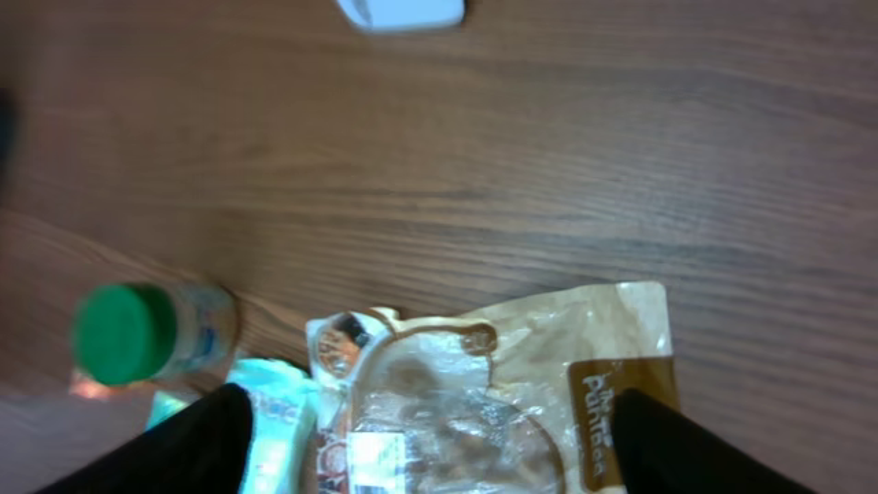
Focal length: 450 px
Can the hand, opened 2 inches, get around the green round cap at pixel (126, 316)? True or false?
false
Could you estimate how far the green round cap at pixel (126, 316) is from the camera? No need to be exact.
11 inches
